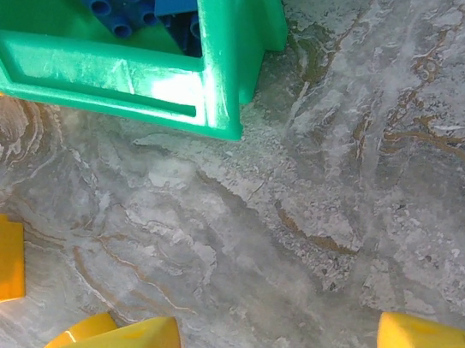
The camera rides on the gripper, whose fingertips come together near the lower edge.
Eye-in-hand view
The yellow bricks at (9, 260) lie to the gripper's left.
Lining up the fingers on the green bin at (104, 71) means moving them 68 mm left and 64 mm up.
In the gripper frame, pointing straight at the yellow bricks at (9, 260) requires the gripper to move down.
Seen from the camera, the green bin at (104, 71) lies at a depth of 131 mm.
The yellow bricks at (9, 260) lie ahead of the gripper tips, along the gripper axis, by 67 mm.
